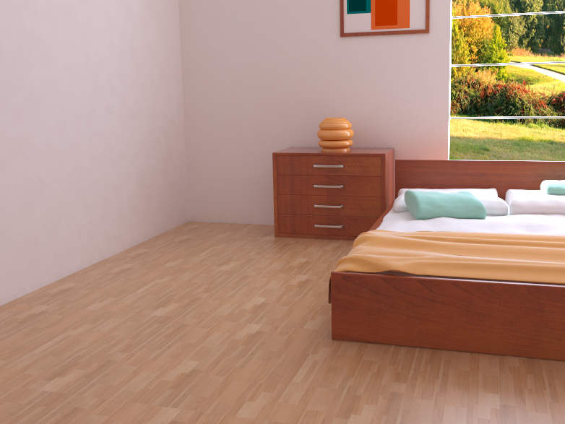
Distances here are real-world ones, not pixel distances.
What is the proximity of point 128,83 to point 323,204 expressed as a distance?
1586 mm

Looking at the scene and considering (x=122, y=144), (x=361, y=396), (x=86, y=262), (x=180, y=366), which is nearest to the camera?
(x=361, y=396)

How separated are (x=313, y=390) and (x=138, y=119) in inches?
110

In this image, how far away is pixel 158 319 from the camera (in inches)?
120

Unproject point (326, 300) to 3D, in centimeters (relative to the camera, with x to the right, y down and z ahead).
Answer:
(22, 45, 326)

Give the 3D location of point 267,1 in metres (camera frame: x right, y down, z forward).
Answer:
(-0.11, -1.60, 4.81)

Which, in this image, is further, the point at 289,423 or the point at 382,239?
the point at 382,239

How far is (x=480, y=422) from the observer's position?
204 centimetres

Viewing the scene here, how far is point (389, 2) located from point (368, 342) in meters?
2.78

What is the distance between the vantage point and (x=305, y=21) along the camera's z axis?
4.75 metres

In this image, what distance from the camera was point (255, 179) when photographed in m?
5.10

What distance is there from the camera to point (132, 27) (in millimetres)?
4396

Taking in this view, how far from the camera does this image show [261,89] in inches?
195

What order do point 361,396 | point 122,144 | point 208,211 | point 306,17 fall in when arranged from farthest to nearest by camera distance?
point 208,211, point 306,17, point 122,144, point 361,396

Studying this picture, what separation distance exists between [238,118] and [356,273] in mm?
2659

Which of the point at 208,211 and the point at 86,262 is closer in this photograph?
the point at 86,262

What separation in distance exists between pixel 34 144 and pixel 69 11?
2.77ft

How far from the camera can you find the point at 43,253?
3.61 meters

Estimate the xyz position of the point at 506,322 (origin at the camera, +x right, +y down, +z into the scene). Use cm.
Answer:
(88, 43, 251)

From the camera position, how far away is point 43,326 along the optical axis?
299 cm

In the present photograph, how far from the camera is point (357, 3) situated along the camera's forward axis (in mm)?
4607

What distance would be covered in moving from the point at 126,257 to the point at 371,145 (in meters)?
1.95
